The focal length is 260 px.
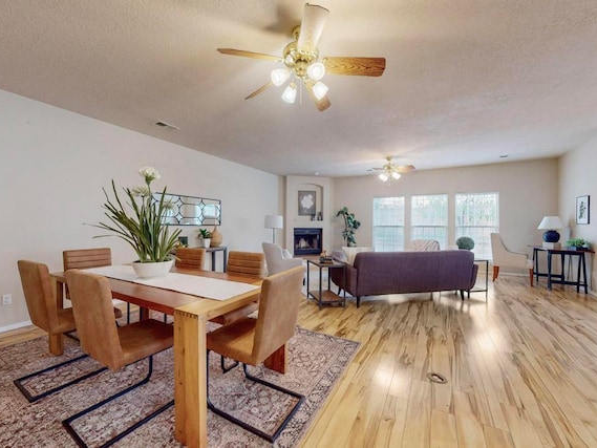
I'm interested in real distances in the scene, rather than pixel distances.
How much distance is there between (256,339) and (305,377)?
0.86m

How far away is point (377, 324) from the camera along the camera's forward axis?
3103mm

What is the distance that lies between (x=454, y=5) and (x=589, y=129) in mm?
3933

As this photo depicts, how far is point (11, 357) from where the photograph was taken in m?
2.15

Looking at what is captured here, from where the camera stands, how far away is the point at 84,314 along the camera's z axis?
146 cm

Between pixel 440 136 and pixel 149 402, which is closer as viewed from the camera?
pixel 149 402

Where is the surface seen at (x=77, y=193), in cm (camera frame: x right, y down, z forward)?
(-279, -38, 323)

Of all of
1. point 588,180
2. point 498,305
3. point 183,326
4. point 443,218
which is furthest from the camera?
point 443,218

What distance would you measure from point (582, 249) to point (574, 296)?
79cm

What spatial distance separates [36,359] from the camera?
2.14 m

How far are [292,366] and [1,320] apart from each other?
3119mm

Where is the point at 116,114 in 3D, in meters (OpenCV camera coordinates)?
(-2.29, -1.37, 3.24)

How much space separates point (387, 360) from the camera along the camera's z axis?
7.57ft

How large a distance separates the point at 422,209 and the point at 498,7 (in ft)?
18.8

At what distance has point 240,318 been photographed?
2133 millimetres

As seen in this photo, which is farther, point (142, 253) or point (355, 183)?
point (355, 183)

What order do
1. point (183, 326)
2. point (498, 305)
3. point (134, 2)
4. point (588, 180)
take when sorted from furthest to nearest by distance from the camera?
point (588, 180) > point (498, 305) > point (134, 2) > point (183, 326)

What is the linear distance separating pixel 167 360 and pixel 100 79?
2.66 m

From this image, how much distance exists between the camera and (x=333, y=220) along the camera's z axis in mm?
7956

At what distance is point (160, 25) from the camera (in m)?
1.78

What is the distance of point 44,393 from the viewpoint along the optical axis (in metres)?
1.72

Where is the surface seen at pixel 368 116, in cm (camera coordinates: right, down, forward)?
(87, -133, 332)

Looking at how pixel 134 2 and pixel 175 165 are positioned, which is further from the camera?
pixel 175 165
